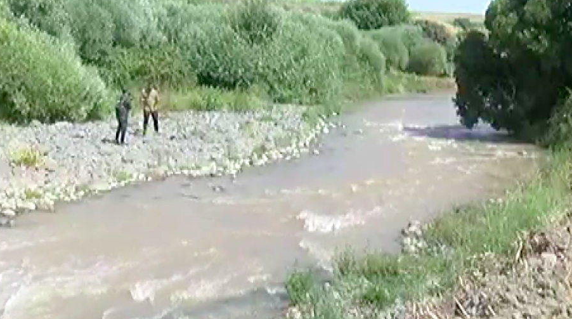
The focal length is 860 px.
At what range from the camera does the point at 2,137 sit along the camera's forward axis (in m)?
23.8

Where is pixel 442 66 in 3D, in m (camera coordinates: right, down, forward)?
(12.20, -7.21, 67.52)

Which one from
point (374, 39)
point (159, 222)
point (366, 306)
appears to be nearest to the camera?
point (366, 306)

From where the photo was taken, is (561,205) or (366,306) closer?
(366,306)

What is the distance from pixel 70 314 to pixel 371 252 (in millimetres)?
4884

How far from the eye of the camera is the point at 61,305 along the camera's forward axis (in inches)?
456

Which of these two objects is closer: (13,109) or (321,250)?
(321,250)

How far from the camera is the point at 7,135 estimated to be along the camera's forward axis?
24465 mm

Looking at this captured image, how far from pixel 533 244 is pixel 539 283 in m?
1.85

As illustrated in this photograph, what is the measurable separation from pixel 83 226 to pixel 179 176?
5.71 metres

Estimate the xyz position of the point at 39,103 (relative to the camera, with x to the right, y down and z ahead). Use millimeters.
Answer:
(-8381, -1892, 28967)

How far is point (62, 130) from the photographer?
26378 millimetres

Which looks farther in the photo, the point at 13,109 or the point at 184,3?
the point at 184,3

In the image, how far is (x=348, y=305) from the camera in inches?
422

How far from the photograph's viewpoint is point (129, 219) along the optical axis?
16871mm

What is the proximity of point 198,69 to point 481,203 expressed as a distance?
25.5m

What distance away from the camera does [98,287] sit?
1243cm

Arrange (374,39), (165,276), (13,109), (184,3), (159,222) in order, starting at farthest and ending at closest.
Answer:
(374,39), (184,3), (13,109), (159,222), (165,276)

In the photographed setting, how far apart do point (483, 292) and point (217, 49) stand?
33.1 m

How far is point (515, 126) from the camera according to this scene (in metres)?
31.8

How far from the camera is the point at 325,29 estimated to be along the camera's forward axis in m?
53.2

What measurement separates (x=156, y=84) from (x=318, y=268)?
24575 mm

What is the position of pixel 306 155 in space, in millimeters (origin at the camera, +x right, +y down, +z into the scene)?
(633, -119, 26730)
